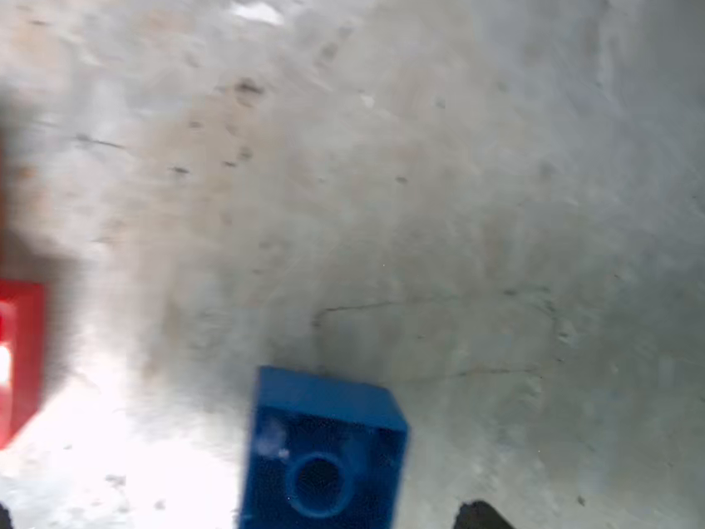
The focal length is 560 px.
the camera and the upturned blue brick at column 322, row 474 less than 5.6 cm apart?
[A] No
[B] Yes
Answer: [A]
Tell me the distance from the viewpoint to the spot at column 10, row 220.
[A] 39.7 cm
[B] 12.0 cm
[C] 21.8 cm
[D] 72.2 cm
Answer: [B]
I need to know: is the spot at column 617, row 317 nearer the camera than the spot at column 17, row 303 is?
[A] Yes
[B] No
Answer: [B]
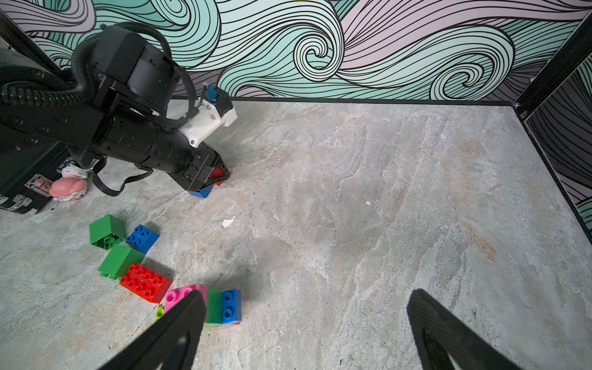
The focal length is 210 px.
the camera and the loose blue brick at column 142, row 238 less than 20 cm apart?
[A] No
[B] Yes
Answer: [A]
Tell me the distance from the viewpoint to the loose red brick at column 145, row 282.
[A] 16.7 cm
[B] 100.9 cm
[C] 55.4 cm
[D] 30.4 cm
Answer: [D]
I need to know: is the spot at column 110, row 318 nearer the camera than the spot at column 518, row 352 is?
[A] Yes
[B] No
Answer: [B]
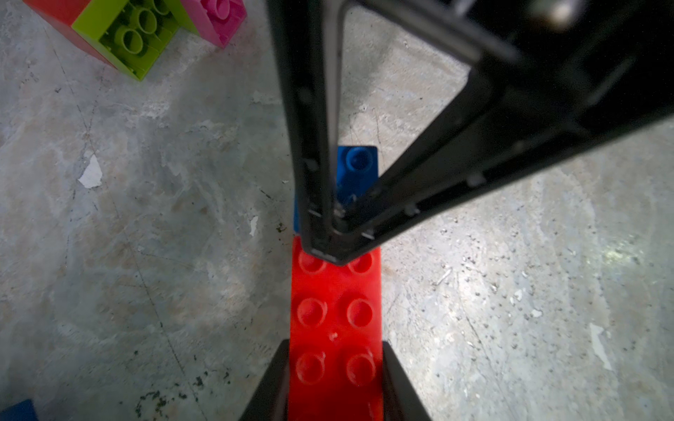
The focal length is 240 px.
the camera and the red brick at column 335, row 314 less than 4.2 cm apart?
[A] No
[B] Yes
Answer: [A]
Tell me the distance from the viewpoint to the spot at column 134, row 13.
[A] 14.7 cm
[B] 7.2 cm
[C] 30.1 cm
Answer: [A]
